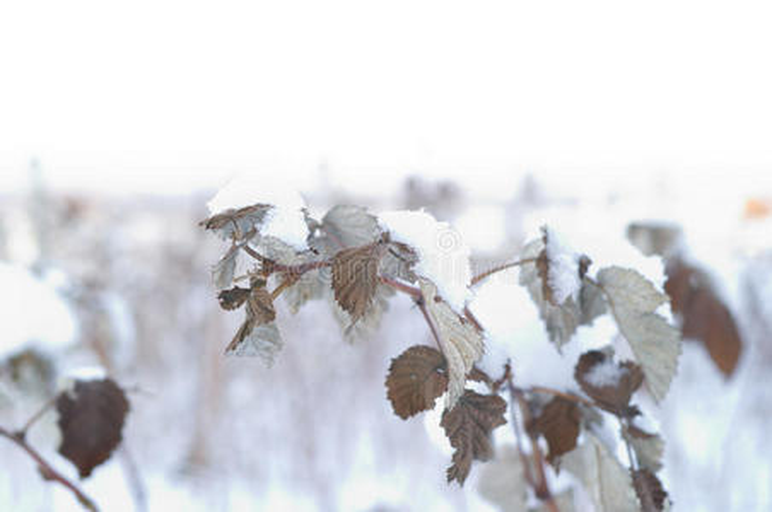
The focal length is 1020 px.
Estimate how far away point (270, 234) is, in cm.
35.8
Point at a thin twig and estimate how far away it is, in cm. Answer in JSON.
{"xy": [499, 268], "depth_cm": 40.4}
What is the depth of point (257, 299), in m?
0.34
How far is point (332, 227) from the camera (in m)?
0.41
